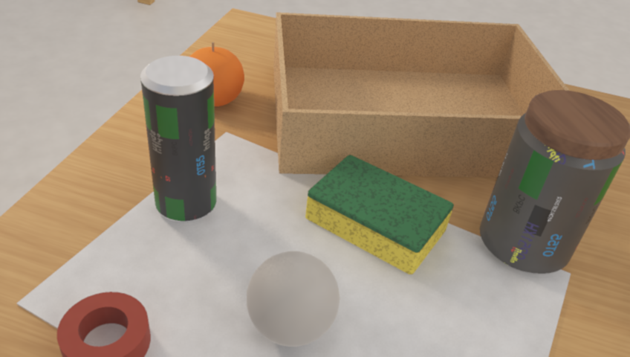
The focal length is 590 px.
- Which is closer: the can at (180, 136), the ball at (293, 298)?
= ball
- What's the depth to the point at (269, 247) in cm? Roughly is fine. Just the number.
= 49
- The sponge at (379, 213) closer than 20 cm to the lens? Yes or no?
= No.
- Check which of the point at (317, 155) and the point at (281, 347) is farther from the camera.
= point at (317, 155)
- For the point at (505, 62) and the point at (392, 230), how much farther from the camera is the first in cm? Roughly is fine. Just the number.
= 26
